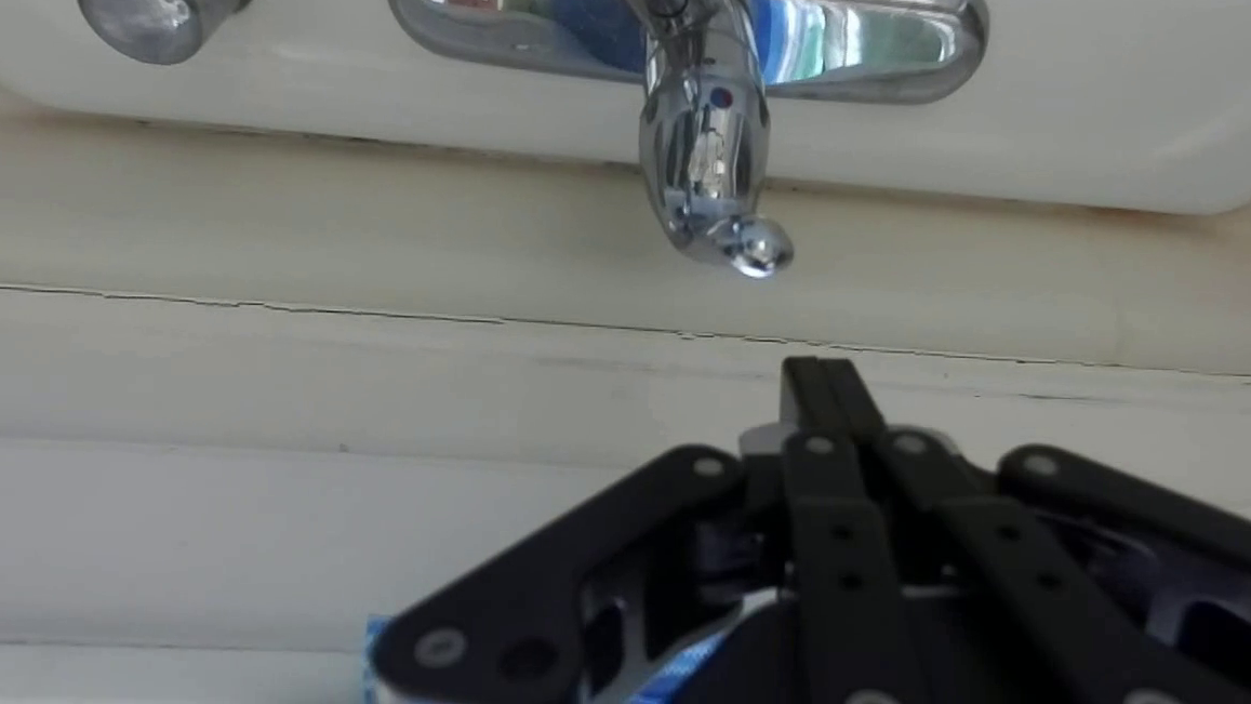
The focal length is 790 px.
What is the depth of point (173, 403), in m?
0.33
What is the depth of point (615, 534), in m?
0.10
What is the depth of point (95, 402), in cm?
32.2
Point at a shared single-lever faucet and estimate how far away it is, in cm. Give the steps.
Location: (703, 121)
Edges: (643, 109), (761, 77)
Span in pixels = √((761 - 643)² + (109 - 77)²) = 122 px
Physical span ≈ 4.3 cm
Distance = focal length · physical span / span in pixels = 790 · 4.3 / 122 = 27.8 cm
